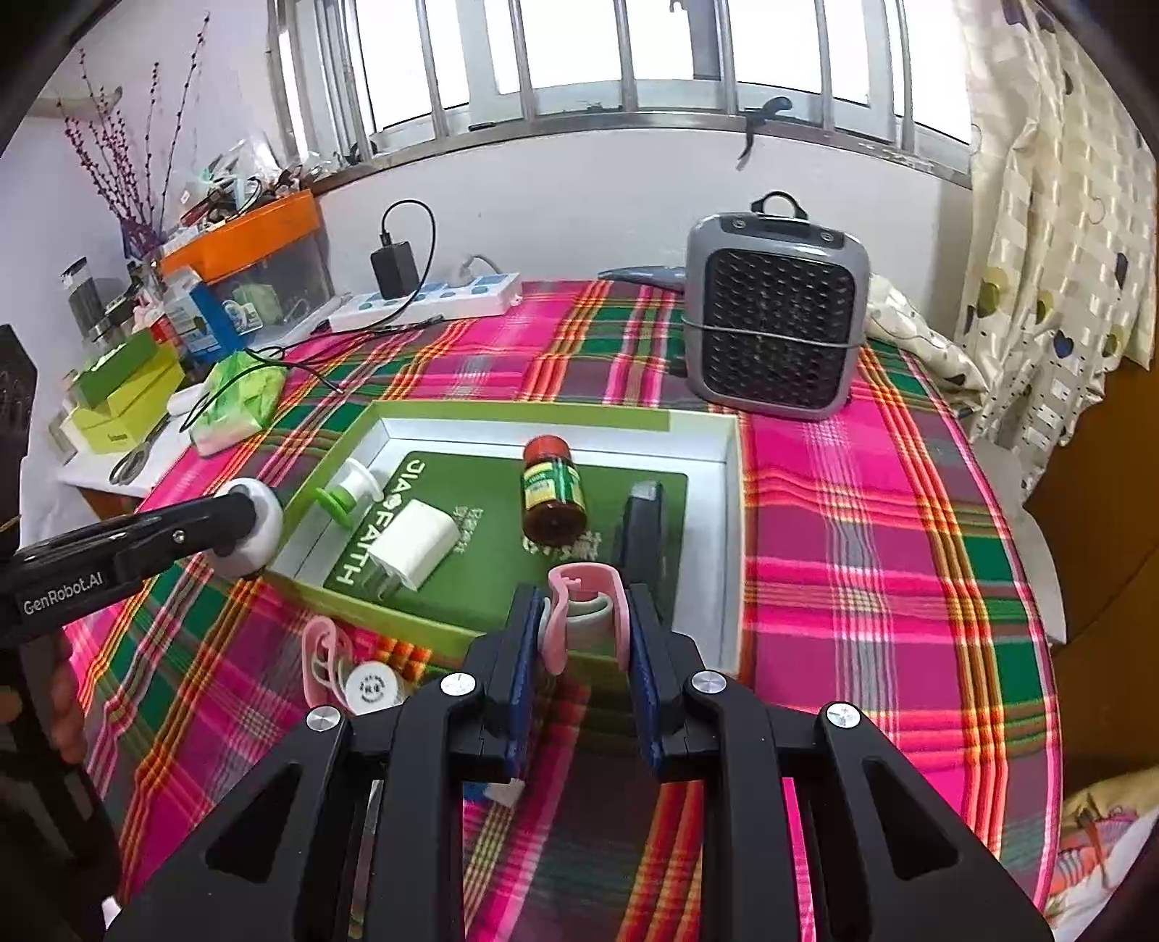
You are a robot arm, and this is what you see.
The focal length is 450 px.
Q1. To slide the white charger away from the black block @ column 640, row 533, which way should I push it, left or right, from the camera's view?
A1. Left

Q2. Splitting the image with a vertical line between the white round cap @ column 369, row 686 and the pink clip, is the pink clip in the right or left part?
A2. Right

Q3. If a fog effect that thickens with distance were added to this image, which of the pink clip or the black block @ column 640, row 533 would look more washed out?
A3. The black block

Q4. After rotating the photo 90 degrees counterclockwise, is the white charger lower or higher than the black block @ column 640, row 533?
A4. Lower

Q5. Moving the pink clip only sideways to close the gap with the grey heater, does it go left or right?
A5. Right

Q6. To get the grey heater out of the picture by the shortest sideways route, do I slide it right or left?
A6. Right

